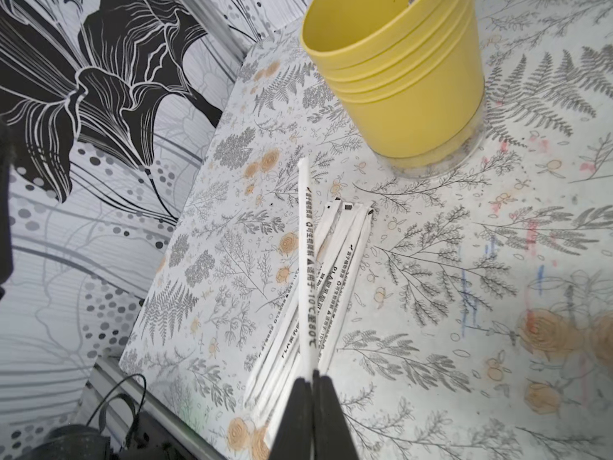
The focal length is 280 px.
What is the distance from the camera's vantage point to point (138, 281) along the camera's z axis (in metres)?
0.59

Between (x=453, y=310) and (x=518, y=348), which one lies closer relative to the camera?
(x=518, y=348)

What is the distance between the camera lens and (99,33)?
0.53 m

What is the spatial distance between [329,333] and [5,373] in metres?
0.54

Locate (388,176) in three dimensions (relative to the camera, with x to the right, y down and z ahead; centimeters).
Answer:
(9.2, -5.5, 31.0)

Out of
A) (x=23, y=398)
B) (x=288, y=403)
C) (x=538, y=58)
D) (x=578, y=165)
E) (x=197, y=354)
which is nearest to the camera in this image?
(x=288, y=403)

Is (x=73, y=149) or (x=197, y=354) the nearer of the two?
(x=197, y=354)

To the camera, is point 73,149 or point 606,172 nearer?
point 606,172

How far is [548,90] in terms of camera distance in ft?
0.80

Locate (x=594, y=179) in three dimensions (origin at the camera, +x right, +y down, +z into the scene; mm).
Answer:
(213, -35, 202)

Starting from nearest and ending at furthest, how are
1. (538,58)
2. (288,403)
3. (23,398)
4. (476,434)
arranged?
(288,403), (476,434), (538,58), (23,398)

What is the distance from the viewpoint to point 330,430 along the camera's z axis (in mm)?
69

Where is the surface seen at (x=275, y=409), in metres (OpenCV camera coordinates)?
(-0.031, 0.165, 0.276)

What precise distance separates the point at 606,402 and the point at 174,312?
19.06 inches

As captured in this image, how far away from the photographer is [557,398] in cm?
17.1

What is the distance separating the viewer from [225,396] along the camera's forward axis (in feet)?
1.06

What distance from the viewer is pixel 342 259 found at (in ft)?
0.96

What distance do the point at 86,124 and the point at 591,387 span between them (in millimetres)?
722

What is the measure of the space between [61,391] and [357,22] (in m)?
0.70

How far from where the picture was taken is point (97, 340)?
1.770 feet

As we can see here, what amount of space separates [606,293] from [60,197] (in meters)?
0.70

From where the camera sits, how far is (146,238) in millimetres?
603

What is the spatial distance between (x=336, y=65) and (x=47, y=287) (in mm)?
582
